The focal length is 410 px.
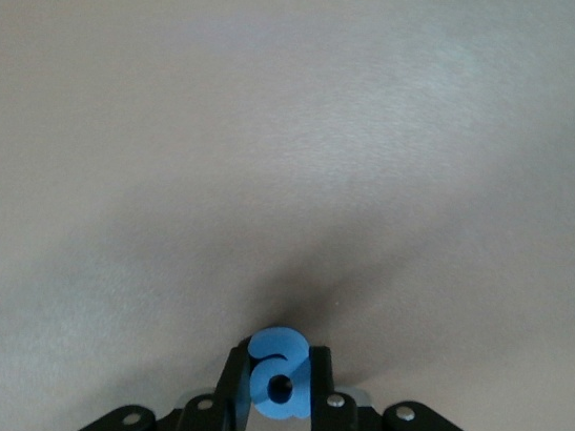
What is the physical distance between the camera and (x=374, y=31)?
0.476 feet

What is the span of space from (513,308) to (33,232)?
0.610 ft

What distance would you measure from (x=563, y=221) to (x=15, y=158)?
208mm

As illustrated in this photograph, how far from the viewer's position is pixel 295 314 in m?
0.155

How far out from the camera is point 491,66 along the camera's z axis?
0.143 metres

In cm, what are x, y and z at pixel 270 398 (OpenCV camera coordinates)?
(-0.6, 6.5, 14.4)

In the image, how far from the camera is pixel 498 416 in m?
0.153

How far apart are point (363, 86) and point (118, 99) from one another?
0.091 metres

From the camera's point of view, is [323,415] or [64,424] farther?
[64,424]

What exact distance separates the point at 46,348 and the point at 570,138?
8.47 inches

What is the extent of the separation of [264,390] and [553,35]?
6.45 inches

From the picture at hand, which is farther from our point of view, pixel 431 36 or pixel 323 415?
pixel 431 36

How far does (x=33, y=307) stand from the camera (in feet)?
0.533

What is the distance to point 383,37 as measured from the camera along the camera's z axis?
0.145 meters

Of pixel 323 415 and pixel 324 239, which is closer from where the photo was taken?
pixel 323 415

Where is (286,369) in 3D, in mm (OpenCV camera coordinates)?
(0, 54, 143)

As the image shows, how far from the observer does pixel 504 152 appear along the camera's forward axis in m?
0.145

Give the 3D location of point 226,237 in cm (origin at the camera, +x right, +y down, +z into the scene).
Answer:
(-2.3, 0.8, 15.5)

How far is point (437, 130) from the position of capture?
0.146 m

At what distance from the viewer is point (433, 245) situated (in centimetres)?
14.9

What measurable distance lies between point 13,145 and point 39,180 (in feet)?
0.053

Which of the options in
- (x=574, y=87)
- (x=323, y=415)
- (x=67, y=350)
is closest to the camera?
(x=323, y=415)

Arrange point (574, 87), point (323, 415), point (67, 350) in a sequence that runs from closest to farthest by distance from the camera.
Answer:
point (323, 415) → point (574, 87) → point (67, 350)
